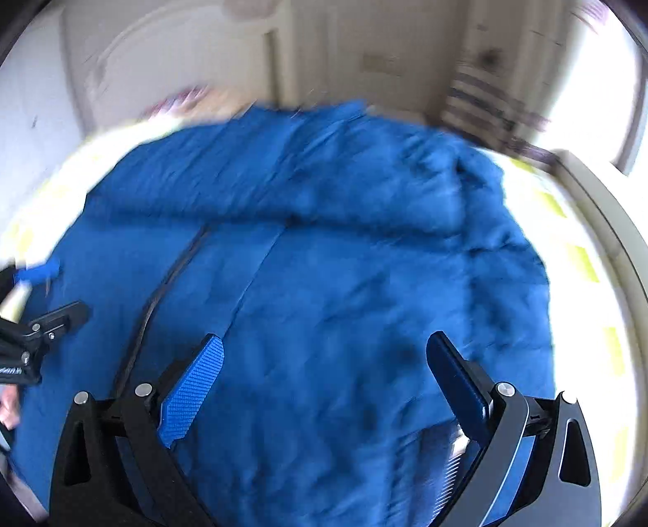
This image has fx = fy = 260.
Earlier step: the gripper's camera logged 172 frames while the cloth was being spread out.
(1) What's the camera's distance to the zipper at (158, 295)?
Solution: About 15.1 cm.
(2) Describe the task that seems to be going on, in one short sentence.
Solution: Someone seems to be folding or arranging a blue garment with grippers.
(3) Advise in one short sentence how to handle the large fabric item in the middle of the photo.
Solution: Pinch it gently by an edge and lift slowly so it doesn't bunch up or snag.
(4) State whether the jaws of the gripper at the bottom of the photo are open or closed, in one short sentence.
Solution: The jaws are open, with a wide gap between them.
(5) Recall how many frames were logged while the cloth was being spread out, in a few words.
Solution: 172 frames
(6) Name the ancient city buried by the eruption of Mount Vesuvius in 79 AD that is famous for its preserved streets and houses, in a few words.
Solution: Pompeii
(7) How far away does the spot at (306, 413) sit from the point where this was shot?
Solution: I'd estimate 10.6 cm.
